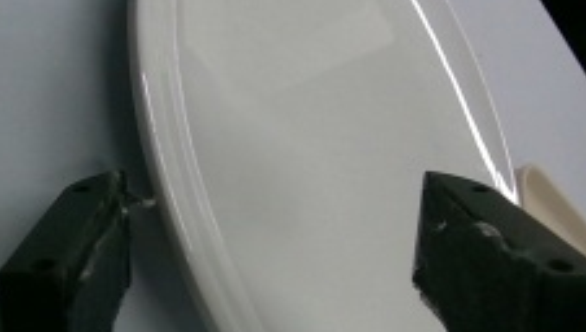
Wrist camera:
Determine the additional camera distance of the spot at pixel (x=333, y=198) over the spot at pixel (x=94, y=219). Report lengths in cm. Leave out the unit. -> 11
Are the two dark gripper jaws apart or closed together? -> Apart
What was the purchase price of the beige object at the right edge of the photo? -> The price of the beige object cannot be determined from the photo.
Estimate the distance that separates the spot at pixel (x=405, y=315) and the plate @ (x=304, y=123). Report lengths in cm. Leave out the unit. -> 8
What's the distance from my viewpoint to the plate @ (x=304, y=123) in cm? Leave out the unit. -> 18
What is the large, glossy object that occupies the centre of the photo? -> A white plate
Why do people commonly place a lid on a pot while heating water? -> A lid retains heat, which allows the water to boil sooner.
